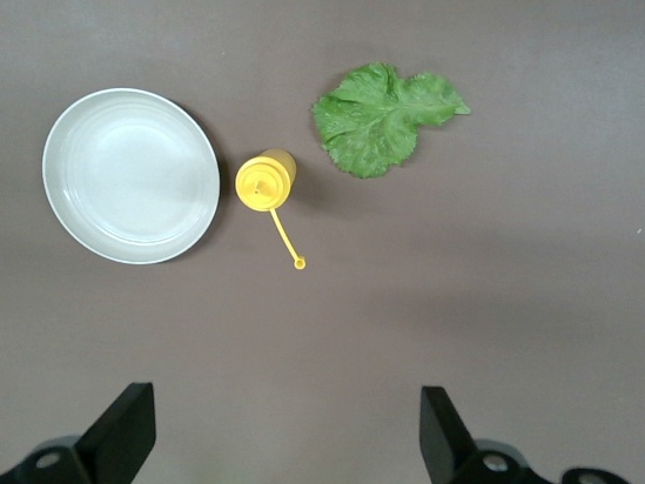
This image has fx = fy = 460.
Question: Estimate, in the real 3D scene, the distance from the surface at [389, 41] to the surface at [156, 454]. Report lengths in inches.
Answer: I'd say 24.1 inches.

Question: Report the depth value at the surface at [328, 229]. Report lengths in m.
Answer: The surface at [328, 229] sits about 0.546 metres away.

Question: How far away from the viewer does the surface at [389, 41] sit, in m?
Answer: I'd estimate 0.490 metres.

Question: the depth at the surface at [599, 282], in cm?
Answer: Looks like 56.5 centimetres.

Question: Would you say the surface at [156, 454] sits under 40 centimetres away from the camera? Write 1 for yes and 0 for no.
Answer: 0

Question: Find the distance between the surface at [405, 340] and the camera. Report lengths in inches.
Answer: Depth: 23.0 inches.

